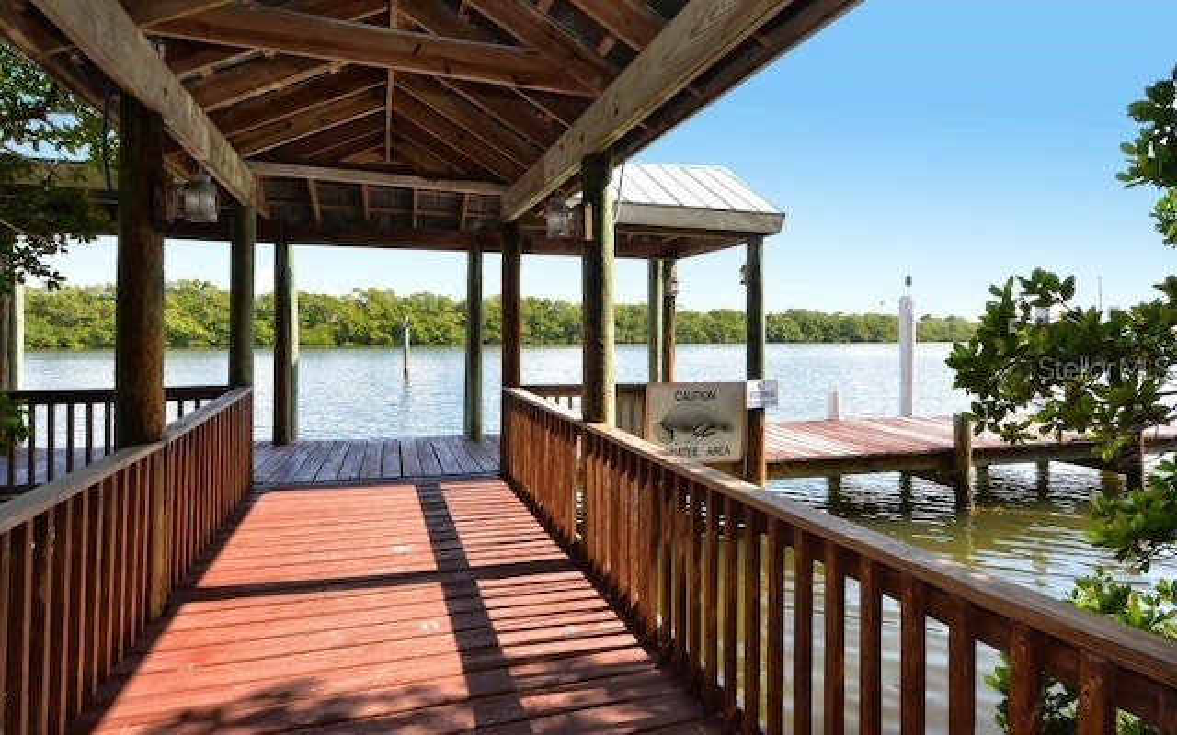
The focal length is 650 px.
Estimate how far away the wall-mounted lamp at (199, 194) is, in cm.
404.3
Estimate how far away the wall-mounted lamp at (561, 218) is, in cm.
444.5
